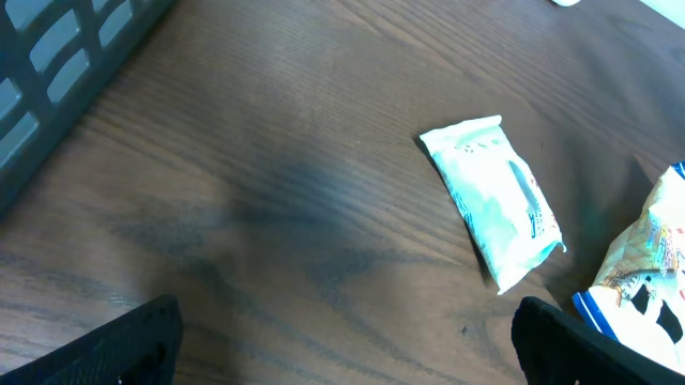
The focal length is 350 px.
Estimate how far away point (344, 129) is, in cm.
24.4
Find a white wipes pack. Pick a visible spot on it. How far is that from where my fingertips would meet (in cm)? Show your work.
Where the fingertips would meet: pixel (341, 316), depth: about 9.5 cm
White wipes pack: pixel (488, 178), depth: about 24.8 cm
Ahead = object depth - fingertip depth = 24.8 - 9.5 = 15.3 cm
Right of the fingertips: about 10.4 cm
Down from the fingertips: about -4.5 cm
Straight-line distance = sqrt(ahead^2 + right^2 + down^2) = sqrt(15.3^2 + 10.4^2 + (-4.5)^2) = 19.0 cm
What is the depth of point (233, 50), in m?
0.23
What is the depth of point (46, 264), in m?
0.15
